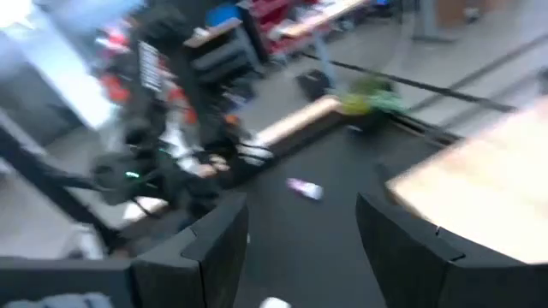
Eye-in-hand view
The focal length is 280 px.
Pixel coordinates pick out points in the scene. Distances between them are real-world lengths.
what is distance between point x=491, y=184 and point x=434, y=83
Around 2.42 m

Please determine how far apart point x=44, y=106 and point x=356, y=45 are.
Around 4.67 m

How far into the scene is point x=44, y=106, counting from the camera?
Around 4.13 m

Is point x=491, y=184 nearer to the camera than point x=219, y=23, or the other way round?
Point x=491, y=184

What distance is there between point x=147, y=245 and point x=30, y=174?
Around 0.27 m

